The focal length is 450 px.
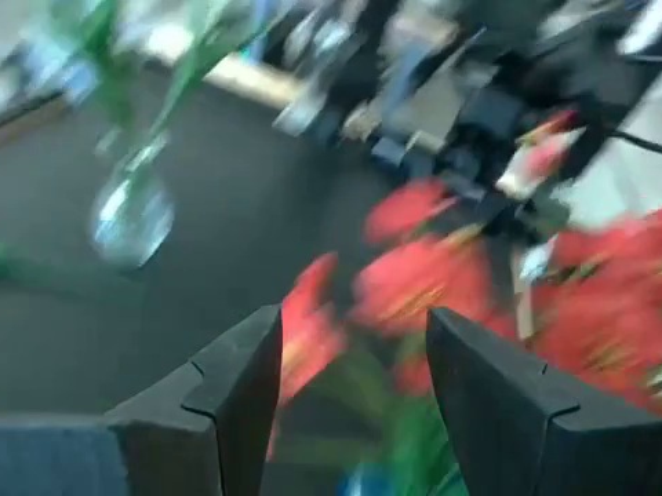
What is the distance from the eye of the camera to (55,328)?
40.6 centimetres

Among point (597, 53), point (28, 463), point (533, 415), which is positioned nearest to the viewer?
point (28, 463)

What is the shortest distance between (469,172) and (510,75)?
8.6cm

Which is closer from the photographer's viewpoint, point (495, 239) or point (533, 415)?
point (533, 415)

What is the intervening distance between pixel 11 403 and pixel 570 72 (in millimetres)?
521

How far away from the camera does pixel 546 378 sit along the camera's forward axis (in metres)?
0.070

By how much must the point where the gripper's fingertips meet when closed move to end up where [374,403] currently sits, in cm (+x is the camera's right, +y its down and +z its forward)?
(3.7, 13.9, 34.7)

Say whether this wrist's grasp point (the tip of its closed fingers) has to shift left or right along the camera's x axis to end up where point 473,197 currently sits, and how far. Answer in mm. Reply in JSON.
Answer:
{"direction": "right", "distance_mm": 115}

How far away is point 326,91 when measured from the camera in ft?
2.230

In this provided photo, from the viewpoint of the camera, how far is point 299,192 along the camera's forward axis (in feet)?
2.215

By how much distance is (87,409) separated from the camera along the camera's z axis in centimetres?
36.6

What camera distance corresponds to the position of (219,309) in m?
0.480

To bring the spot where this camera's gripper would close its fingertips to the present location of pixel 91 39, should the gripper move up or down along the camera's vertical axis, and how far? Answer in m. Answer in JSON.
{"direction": "up", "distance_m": 0.168}

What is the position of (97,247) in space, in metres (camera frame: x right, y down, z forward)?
(-0.259, -0.001, 0.486)

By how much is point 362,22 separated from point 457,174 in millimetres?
338

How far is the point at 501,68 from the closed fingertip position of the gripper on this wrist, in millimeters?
349

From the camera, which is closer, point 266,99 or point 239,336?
point 239,336

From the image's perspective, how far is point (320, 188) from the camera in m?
0.697

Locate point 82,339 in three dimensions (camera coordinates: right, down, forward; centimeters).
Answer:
(-23.2, 8.5, 40.7)

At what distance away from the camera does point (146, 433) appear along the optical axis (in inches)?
1.51

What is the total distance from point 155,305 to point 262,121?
43.8cm

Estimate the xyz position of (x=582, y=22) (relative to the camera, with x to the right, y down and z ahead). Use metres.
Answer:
(0.204, -0.183, 0.366)

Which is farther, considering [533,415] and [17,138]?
[17,138]

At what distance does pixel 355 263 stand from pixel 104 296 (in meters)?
0.305

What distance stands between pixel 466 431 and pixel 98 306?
1.429 ft

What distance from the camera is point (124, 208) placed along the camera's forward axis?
0.429 meters

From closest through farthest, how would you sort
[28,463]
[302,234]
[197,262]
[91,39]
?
[28,463], [91,39], [197,262], [302,234]
